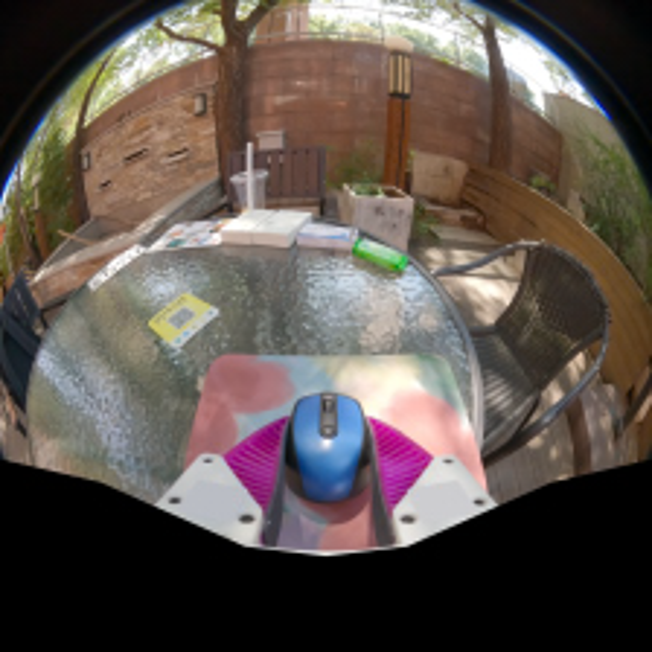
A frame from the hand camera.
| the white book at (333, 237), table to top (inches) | 0.7 |
